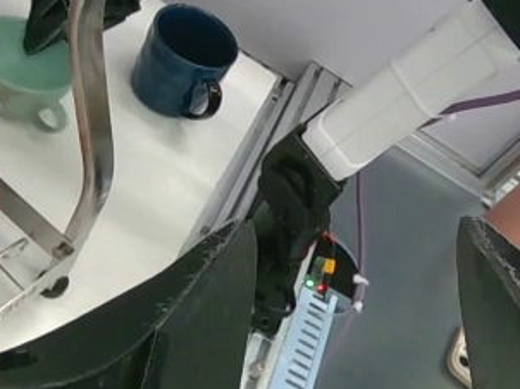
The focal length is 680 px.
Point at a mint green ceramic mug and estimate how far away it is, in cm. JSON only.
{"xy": [21, 86], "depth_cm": 55.9}
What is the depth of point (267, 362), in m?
0.584
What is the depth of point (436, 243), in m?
0.807
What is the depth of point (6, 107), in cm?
58.1
